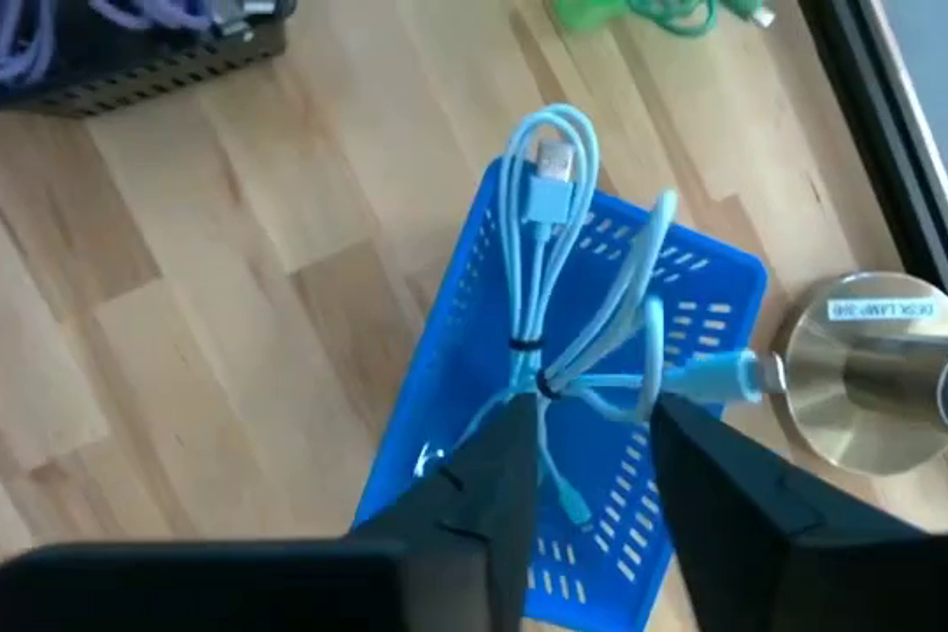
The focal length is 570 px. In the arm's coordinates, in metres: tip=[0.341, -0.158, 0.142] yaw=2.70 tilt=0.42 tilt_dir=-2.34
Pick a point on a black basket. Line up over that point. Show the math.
Black basket: pixel (118, 67)
Spot straight below the gripper: (532, 373)
Error right in the picture ≈ -0.140 m
Error up in the picture ≈ 0.101 m
Picture right, in the arm's axes = (cos(yaw), sin(yaw)) = (cos(2.70), sin(2.70)) = (-0.904, 0.427)
Picture up, in the arm's axes = (-sin(yaw), cos(yaw)) = (-0.427, -0.904)
Move = error right × picture right + error up × picture up = -0.140 × (-0.904, 0.427) + 0.101 × (-0.427, -0.904) = (0.083, -0.151) m
Target = tip + move = (0.341, -0.158) + (0.083, -0.151) = (0.424, -0.309) m
Distance to move = √(0.083² + (-0.151)²) = 0.172 m
Already lined up (within 0.02 m)? 0.172 ≥ 0.02, so no
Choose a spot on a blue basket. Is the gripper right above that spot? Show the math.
Blue basket: pixel (597, 569)
Spot straight below the gripper: (532, 373)
Error right in the picture ≈ 0.028 m
Error up in the picture ≈ -0.083 m
Picture right, in the arm's axes = (cos(yaw), sin(yaw)) = (cos(2.70), sin(2.70)) = (-0.904, 0.427)
Picture up, in the arm's axes = (-sin(yaw), cos(yaw)) = (-0.427, -0.904)
Move = error right × picture right + error up × picture up = 0.028 × (-0.904, 0.427) + (-0.083) × (-0.427, -0.904) = (0.010, 0.087) m
Target = tip + move = (0.341, -0.158) + (0.010, 0.087) = (0.351, -0.071) m
Distance to move = √(0.010² + 0.087²) = 0.088 m
Lined up (within 0.02 m)? 0.088 ≥ 0.02, so no
